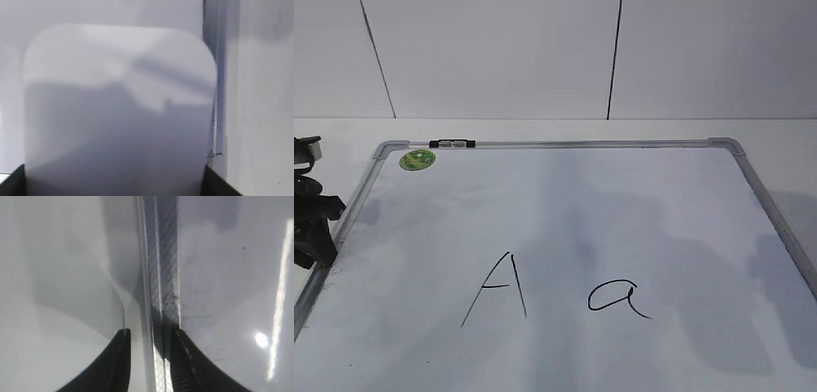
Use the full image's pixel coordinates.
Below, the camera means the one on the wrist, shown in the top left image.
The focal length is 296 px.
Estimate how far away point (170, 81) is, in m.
0.096
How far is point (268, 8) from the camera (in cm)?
24.7
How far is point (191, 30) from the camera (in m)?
0.256
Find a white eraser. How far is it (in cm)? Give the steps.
Pixel: (117, 135)
Endpoints: (26, 149), (207, 149)
Span in pixels = 207 - 26 = 181 px
True span ~ 6.2 cm
Distance = focal length * true span / span in pixels = 296 * 6.2 / 181 = 10.1 cm
